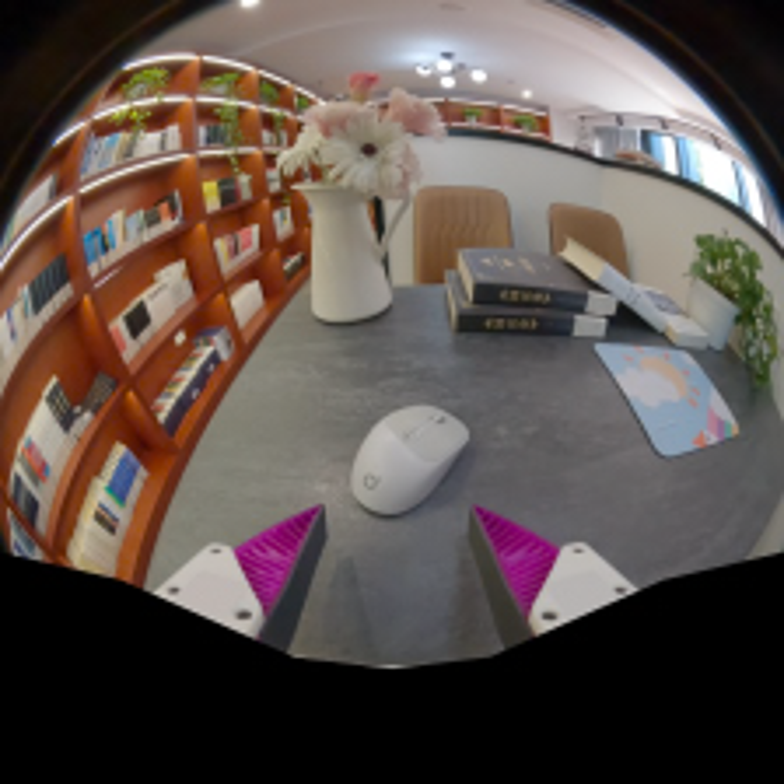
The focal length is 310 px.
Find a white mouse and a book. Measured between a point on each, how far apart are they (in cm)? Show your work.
White mouse: at (400, 460), depth ≈ 21.2 cm
Book: at (463, 316), depth ≈ 38.4 cm
Offset across the image ≈ 16.9 cm
Depth offset = 38.4 − 21.2 = 17.2 cm
Total distance = √(offset across the image² + depth offset²) = √(16.9² + 17.2²) = 24.1 cm
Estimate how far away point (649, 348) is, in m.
0.353
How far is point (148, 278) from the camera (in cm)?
112.2
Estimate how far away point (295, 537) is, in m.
0.121
